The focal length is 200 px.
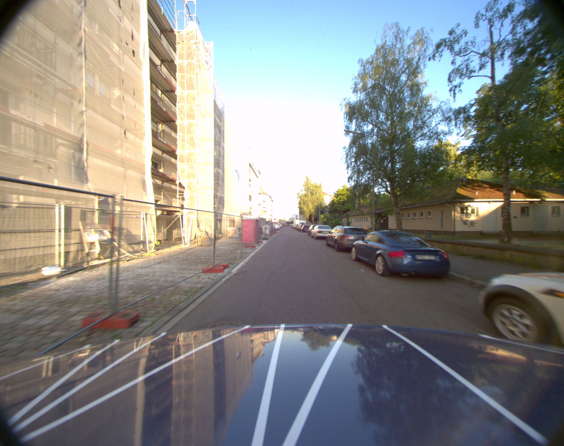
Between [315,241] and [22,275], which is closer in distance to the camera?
[22,275]

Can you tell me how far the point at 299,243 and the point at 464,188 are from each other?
17.5 metres

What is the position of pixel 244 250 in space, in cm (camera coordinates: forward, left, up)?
(1274, 247, -161)

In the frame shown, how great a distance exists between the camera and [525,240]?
14.5 m

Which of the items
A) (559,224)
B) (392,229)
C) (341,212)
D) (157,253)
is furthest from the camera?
(341,212)

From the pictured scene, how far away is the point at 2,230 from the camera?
6097mm

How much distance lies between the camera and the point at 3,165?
6132mm

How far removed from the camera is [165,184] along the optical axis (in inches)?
559

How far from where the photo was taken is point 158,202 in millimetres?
13608

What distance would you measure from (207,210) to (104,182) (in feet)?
21.0

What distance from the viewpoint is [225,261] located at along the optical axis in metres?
9.01

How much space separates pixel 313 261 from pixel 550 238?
785 inches

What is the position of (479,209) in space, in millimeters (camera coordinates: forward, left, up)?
(17475, -17311, 1402)

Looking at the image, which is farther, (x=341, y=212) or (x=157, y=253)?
(x=341, y=212)

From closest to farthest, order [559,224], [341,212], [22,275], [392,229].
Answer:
[22,275] → [559,224] → [392,229] → [341,212]

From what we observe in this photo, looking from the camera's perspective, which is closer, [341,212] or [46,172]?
[46,172]

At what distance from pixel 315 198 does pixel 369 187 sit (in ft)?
145

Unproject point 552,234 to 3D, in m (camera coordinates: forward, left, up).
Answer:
(16.97, -23.11, -0.83)

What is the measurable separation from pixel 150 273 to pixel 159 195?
28.8 feet

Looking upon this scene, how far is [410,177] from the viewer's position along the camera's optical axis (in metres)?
14.6

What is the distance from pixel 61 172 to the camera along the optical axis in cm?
767

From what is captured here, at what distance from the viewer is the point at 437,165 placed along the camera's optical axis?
530 inches

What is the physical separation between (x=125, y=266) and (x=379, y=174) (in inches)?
618
